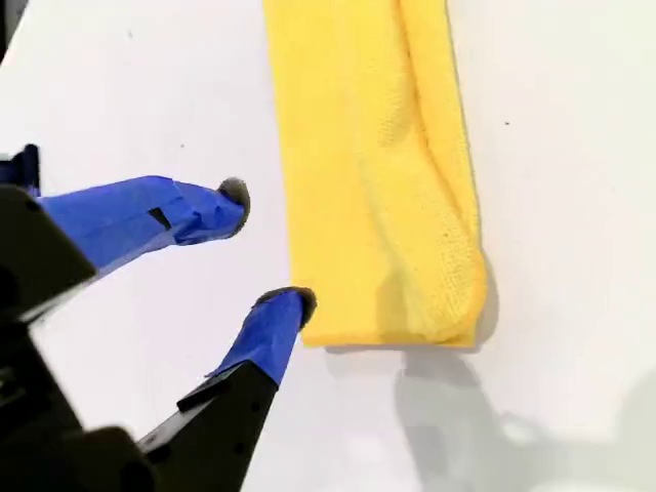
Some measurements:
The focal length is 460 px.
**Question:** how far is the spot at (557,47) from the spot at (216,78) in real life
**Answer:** Approximately 226mm

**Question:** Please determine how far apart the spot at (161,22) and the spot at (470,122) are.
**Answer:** Approximately 272mm

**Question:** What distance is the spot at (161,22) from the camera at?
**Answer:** Approximately 364mm

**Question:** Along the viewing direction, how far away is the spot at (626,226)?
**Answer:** Approximately 173mm

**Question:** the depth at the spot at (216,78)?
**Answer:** Approximately 331mm

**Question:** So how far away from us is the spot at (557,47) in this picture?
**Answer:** Approximately 193mm

